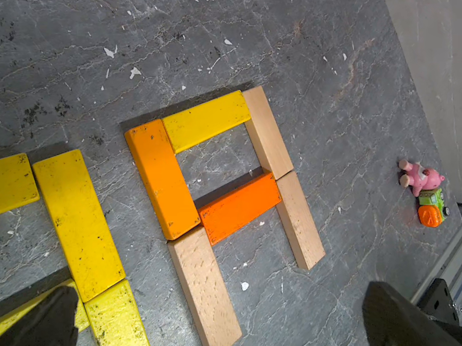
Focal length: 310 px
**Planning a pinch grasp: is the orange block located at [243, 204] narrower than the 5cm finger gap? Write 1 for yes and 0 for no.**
1

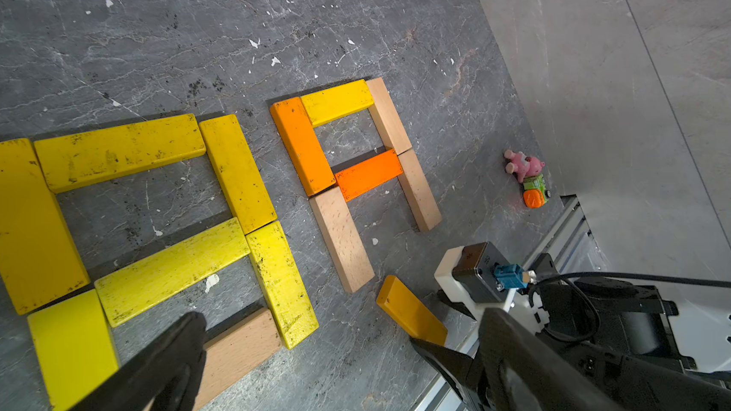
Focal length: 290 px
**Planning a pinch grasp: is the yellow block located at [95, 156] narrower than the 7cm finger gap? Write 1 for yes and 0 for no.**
1

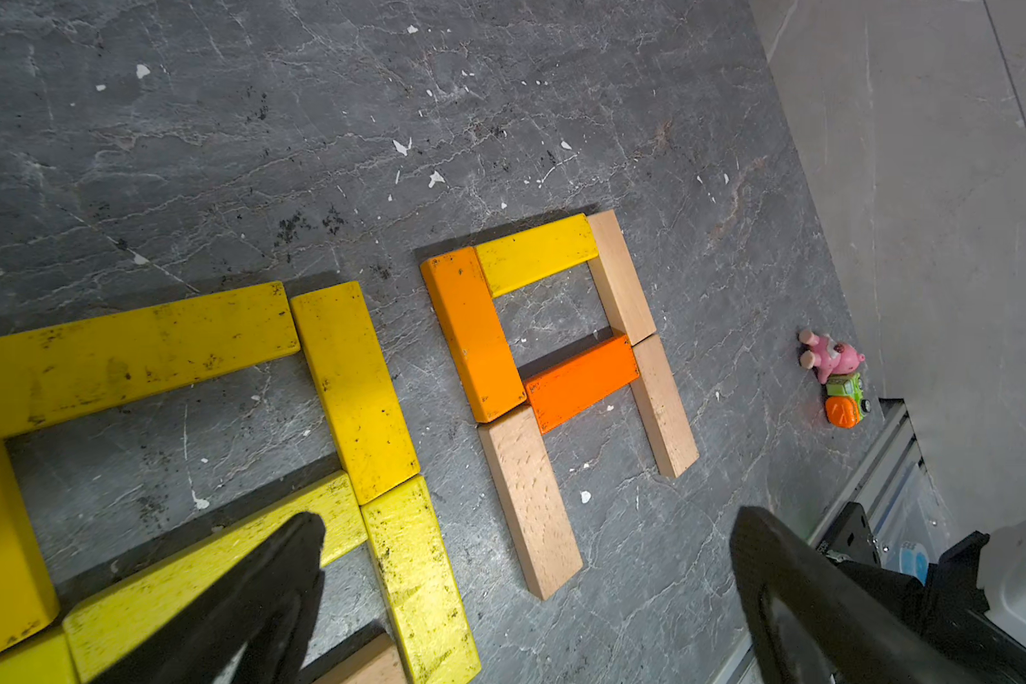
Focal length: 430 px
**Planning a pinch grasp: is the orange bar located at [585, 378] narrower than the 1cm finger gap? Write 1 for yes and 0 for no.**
0

